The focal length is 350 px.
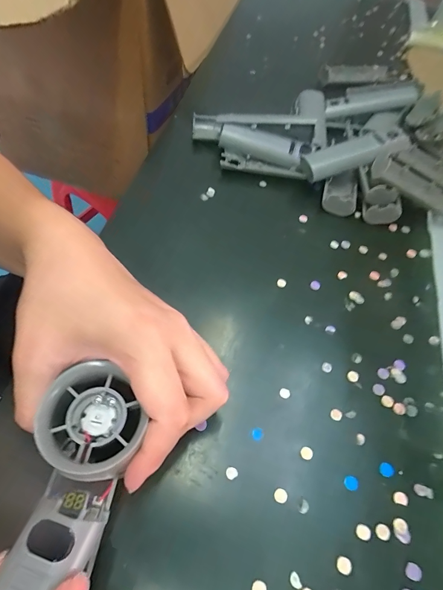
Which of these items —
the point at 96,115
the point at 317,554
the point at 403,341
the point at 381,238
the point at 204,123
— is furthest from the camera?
the point at 96,115

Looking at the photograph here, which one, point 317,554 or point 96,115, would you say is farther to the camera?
point 96,115

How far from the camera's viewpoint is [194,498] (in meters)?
0.211

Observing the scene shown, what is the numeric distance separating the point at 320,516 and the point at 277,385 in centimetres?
8.3

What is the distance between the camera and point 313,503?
213 millimetres

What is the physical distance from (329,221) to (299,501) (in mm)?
247

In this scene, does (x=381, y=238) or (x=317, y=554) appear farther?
(x=381, y=238)

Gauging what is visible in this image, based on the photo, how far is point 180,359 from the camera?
0.638ft

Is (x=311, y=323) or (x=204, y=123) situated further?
(x=204, y=123)

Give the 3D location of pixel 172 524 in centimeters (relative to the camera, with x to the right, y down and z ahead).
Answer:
(-2.9, 13.5, 20.4)

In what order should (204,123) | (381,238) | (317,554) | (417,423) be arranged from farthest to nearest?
(204,123), (381,238), (417,423), (317,554)

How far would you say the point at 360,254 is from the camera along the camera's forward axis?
324 mm

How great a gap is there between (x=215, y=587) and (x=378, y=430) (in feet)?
0.457

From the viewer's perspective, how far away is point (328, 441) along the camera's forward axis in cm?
23.4

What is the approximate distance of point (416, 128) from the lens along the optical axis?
390 millimetres

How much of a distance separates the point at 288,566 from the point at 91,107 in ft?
2.023

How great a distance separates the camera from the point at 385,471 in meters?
0.226

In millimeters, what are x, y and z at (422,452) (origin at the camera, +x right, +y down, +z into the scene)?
(135, 106, 233)

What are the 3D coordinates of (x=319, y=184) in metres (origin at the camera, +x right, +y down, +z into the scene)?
(0.098, -0.111, 0.349)

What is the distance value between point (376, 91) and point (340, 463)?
1.394ft

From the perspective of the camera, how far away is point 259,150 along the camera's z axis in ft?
1.199

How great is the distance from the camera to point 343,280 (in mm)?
308

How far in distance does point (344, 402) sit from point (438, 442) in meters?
0.065
